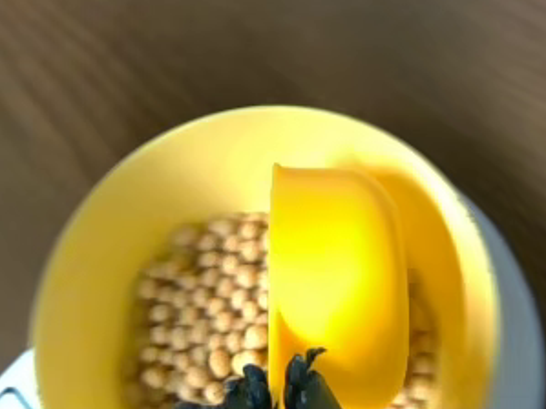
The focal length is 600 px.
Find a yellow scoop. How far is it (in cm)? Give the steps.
Position in the image: (336, 247)
Edge pixels: (271, 292), (406, 292)
Size in pixels = 406 - 271 = 135 px
Actual size ≈ 2.9 cm
Depth = focal length · actual size / size in pixels = 600 · 2.9 / 135 = 12.9 cm
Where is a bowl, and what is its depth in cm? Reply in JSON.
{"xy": [196, 178], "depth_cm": 18.9}
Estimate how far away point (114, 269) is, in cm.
18.5
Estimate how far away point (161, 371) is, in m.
0.180
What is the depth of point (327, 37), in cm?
28.8
